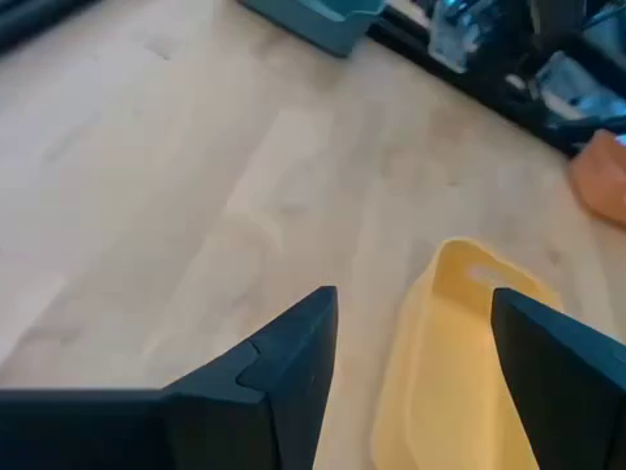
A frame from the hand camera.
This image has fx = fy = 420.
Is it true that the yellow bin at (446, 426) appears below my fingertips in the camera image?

Yes.

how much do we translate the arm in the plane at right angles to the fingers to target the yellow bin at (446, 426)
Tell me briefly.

Correction is 3.3 centimetres to the right and 14.2 centimetres down.

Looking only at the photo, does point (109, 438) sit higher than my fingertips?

No.

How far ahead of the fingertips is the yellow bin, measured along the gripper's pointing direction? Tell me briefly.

I'd say 10.9 centimetres.

